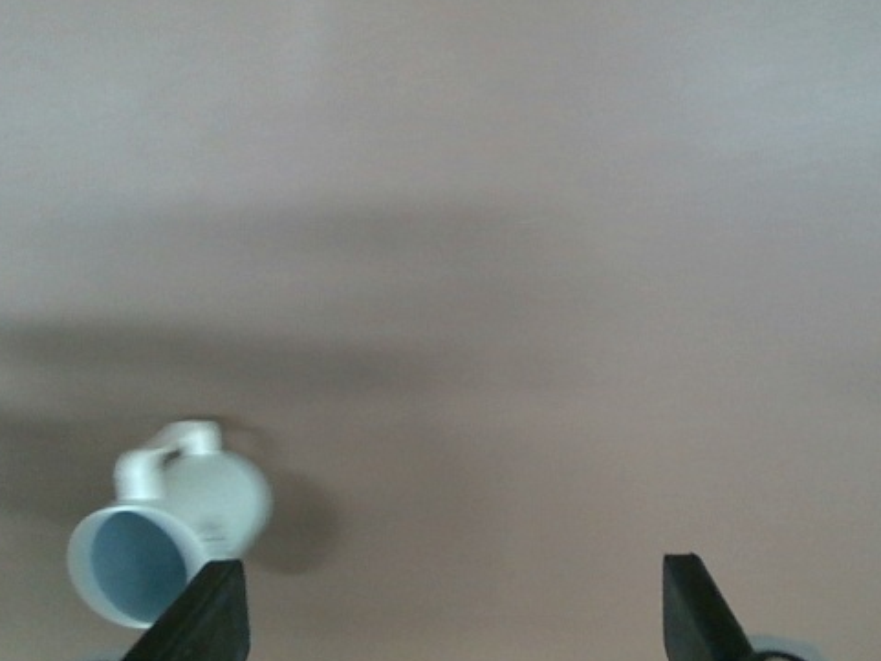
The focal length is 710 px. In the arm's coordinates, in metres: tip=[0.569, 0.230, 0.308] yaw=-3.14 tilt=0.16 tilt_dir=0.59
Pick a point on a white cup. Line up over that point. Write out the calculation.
White cup: at (193, 506)
Going straight down, the gripper lands at: (546, 306)
Error right in the image ≈ -0.211 m
Error up in the image ≈ -0.114 m
Image right, in the arm's axes = (cos(yaw), sin(yaw)) = (cos(-3.14), sin(-3.14)) = (-1.000, -0.002)
Image up, in the arm's axes = (-sin(yaw), cos(yaw)) = (0.002, -1.000)
Move = error right × image right + error up × image up = -0.211 × (-1.000, -0.002) + (-0.114) × (0.002, -1.000) = (0.211, 0.114) m
Target = tip + move = (0.569, 0.230) + (0.211, 0.114) = (0.780, 0.344) m
Length of the move = √(0.211² + 0.114²) = 0.240 m
Lined up to begin with (within 0.02 m)? 0.240 ≥ 0.02, so no
